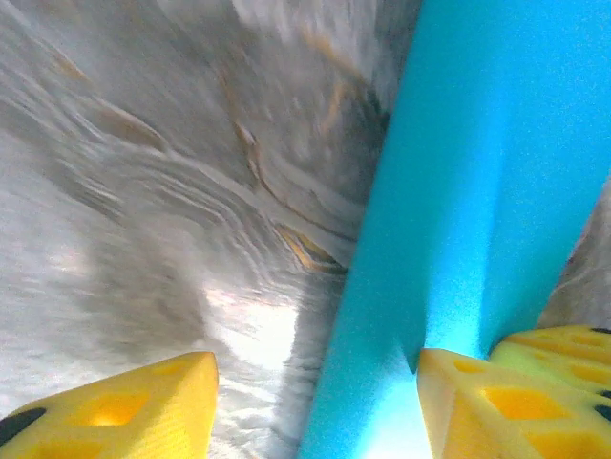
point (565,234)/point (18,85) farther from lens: point (565,234)
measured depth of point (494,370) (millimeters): 76
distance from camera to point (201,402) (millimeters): 83
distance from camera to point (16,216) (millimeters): 76
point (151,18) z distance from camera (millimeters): 70
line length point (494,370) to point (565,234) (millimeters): 71
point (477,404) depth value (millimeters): 64
